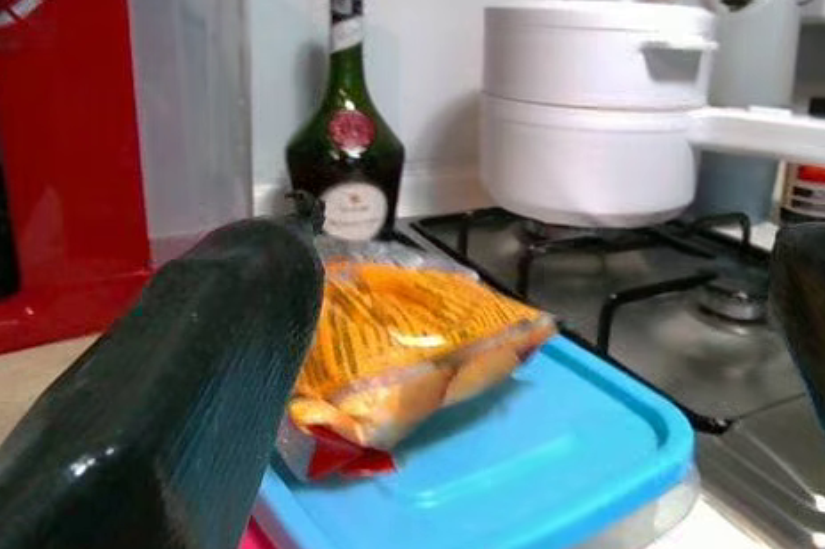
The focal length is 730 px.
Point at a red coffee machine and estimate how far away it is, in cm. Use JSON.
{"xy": [82, 71], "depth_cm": 38.8}
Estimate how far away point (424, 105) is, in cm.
72.6
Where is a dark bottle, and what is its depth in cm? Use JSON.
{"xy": [344, 157], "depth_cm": 57.6}
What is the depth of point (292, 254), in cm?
8.6
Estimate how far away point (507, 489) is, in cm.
20.6
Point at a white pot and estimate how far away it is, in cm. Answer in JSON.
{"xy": [552, 50], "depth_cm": 53.5}
